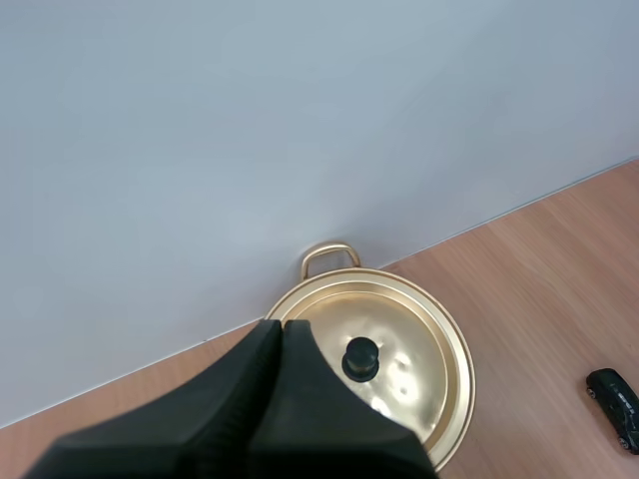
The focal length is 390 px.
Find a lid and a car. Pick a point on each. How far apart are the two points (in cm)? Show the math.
Lid: pixel (386, 338), depth ~ 31.0 cm
Car: pixel (609, 389), depth ~ 33.5 cm
Difference in the image plane ~ 20.5 cm
Depth difference = 33.5 - 31.0 = 2.5 cm
Distance = sqrt(difference in the image plane**2 + depth difference**2) = sqrt(20.5**2 + 2.5**2) = 20.7 cm
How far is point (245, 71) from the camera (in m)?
0.19
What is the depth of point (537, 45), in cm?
26.7
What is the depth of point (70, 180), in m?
0.19
